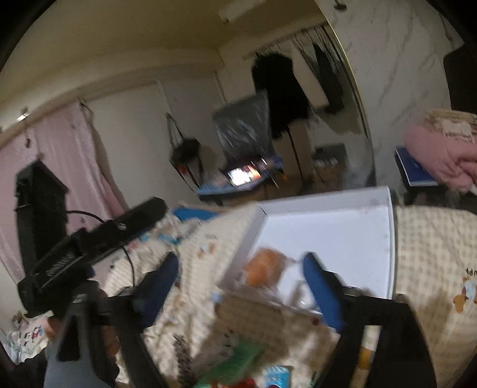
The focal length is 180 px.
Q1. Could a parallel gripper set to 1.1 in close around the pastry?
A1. no

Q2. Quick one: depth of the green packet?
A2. ~7.3 in

